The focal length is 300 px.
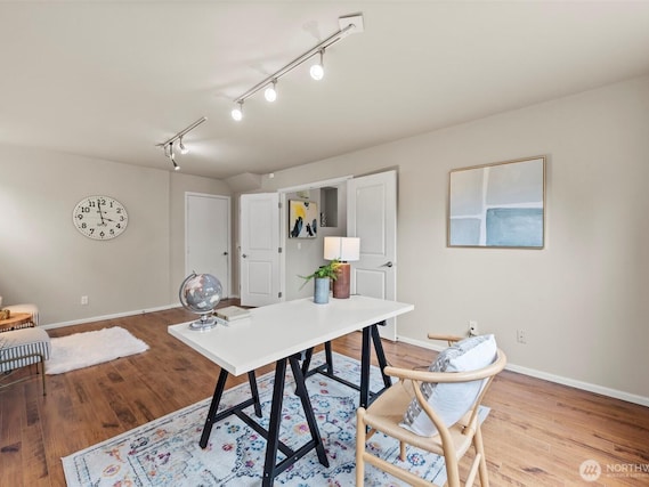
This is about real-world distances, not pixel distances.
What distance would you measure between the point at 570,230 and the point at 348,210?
87.7 inches

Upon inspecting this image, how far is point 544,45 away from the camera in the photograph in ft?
5.92

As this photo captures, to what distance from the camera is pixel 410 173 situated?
3420 millimetres

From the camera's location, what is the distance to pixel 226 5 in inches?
57.6

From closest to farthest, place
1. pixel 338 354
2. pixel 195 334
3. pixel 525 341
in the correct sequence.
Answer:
pixel 195 334 → pixel 525 341 → pixel 338 354

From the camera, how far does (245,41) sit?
174 centimetres

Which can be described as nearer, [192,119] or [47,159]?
[192,119]

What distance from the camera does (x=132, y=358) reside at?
3032 millimetres

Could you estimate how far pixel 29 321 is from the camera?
2873 mm

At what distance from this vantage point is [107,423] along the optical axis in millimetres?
1982

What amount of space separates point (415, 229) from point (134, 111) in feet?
9.80

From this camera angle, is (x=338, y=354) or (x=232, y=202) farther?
(x=232, y=202)

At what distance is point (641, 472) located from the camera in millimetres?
1614

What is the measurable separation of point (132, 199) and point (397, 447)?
479cm

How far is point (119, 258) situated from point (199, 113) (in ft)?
9.81

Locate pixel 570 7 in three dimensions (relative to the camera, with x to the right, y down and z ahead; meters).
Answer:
(1.22, -1.17, 1.52)

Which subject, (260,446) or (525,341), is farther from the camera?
(525,341)

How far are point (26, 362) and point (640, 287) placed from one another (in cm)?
455

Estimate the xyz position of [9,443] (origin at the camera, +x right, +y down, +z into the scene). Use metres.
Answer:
(-1.89, 1.19, 1.77)

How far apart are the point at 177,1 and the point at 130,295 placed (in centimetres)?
440

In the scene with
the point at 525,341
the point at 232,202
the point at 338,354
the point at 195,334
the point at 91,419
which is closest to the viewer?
the point at 195,334

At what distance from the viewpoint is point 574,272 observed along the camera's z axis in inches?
96.7

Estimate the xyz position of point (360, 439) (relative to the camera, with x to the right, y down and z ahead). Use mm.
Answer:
(159, 861, 1326)
